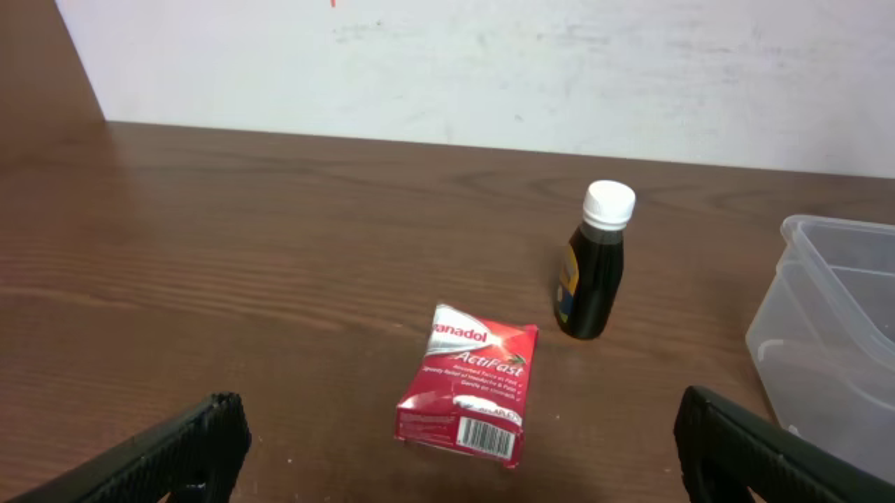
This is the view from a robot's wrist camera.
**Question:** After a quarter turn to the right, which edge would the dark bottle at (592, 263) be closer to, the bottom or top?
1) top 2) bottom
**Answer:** 2

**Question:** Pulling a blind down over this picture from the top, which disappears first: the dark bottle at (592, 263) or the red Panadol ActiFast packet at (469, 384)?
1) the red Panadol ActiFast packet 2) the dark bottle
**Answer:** 2

